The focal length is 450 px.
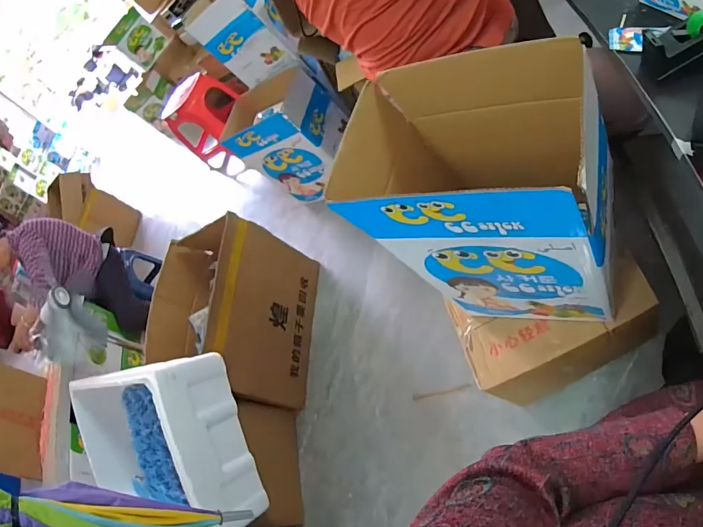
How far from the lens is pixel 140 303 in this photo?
5.271 feet

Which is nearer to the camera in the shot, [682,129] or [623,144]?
[682,129]

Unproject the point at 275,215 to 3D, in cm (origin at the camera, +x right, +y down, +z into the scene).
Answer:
(-33.0, -20.2, 187.8)

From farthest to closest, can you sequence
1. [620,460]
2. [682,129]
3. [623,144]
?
1. [623,144]
2. [682,129]
3. [620,460]

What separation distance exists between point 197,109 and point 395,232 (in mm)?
2021

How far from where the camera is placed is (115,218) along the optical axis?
260.9 cm

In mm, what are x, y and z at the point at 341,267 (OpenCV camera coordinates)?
(-34, 13, 1560)

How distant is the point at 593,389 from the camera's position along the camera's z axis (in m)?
0.93

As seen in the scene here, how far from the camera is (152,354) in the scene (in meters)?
1.32

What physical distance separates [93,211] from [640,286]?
287.7 centimetres

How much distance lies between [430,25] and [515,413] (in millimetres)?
904

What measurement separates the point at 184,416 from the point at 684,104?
3.495 ft

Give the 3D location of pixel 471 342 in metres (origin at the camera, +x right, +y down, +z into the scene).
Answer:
(0.243, 0.162, 0.874)

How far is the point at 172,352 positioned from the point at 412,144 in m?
1.11

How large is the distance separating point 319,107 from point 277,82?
18.2 cm

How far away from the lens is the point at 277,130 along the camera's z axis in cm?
142.3

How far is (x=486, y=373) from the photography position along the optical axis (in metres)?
0.82

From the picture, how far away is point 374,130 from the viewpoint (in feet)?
2.07

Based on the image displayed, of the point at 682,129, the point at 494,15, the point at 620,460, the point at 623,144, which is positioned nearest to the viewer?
the point at 620,460

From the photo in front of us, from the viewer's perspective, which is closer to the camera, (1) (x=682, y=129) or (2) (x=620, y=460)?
(2) (x=620, y=460)

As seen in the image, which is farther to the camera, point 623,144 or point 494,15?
point 623,144

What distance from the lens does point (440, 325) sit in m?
1.23

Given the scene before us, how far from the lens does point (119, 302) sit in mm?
1567
